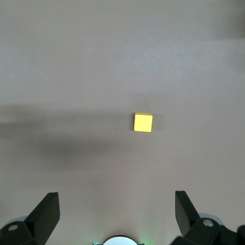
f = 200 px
| the block at <143, 123> lateral side vs the fingertips | right |
| TCP to the block at <143, 123> along tool axis (centimetres) | 41.0 |
| Up or down in image to aim the jaws at the block at <143, 123> | up |
